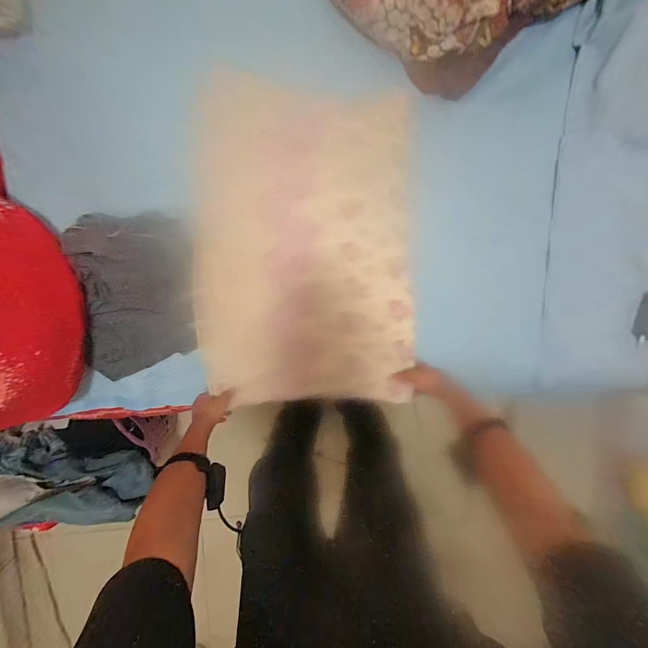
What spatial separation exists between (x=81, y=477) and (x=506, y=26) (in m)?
1.536

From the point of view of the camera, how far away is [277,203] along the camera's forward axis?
65.5 centimetres

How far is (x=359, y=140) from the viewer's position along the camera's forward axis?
61.5 centimetres

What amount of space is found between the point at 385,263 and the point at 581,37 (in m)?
0.787

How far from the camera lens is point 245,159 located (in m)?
0.613

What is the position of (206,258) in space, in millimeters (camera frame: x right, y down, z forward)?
(-269, -150, 636)

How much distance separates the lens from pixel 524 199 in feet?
2.627

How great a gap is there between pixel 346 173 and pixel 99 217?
547 mm

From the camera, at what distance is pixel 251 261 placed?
0.673m

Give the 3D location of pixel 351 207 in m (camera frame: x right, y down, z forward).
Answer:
(0.064, -0.276, 0.656)

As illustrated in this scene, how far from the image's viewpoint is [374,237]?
0.661 meters

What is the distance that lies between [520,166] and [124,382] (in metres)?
1.214

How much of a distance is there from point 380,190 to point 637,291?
0.800 meters

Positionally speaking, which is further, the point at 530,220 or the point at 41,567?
the point at 41,567

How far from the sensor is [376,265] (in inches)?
26.38

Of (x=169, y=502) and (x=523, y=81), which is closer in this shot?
(x=169, y=502)

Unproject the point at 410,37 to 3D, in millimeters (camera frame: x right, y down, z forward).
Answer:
(195, -647, 629)

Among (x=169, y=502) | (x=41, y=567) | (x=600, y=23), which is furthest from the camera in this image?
(x=41, y=567)

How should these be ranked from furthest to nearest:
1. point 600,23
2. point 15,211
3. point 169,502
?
point 600,23 > point 15,211 > point 169,502

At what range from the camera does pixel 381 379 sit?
68.8cm

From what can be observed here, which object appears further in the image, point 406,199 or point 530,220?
point 530,220

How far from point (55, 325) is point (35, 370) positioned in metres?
0.092

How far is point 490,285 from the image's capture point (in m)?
0.910
